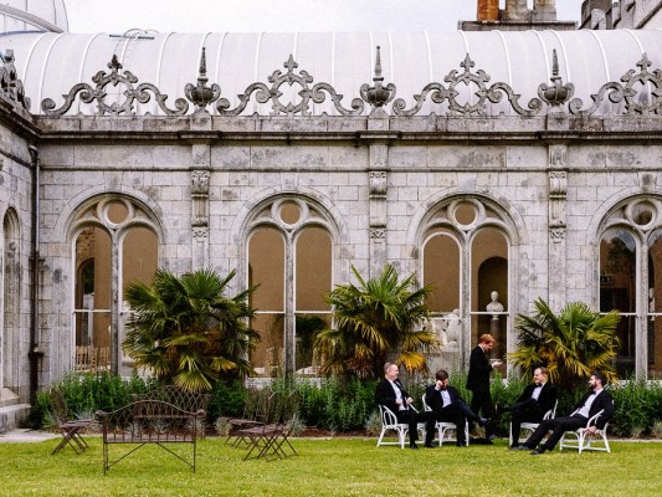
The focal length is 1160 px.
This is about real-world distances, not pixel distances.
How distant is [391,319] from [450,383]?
151cm

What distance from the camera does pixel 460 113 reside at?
20409 millimetres

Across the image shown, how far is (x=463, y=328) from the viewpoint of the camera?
20.4 meters

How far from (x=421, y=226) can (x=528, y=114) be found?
2691 millimetres

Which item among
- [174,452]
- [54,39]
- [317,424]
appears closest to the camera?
[174,452]

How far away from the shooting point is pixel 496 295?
20556mm

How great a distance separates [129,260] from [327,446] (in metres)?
5.94

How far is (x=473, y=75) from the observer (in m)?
20.4

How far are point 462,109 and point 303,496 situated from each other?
9864mm

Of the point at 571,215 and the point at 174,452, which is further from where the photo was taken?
the point at 571,215

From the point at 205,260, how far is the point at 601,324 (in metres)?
6.82

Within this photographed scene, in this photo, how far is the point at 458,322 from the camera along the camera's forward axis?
67.1ft

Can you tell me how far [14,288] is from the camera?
1923cm

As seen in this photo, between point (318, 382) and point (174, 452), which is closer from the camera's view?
point (174, 452)

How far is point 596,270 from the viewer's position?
20236 mm

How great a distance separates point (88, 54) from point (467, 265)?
27.9ft

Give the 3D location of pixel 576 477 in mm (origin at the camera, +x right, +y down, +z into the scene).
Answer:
(2902, 2704, 13619)

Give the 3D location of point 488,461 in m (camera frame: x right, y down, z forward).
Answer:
(2.06, 2.78, 15.10)

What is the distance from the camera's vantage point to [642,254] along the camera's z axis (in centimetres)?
2032

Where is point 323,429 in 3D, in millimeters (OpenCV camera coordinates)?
(-122, 2955, 18925)

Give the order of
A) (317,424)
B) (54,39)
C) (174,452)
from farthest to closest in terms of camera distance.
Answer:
(54,39), (317,424), (174,452)

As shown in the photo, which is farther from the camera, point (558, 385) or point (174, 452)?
point (558, 385)

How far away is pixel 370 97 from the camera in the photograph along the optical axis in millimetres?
20055
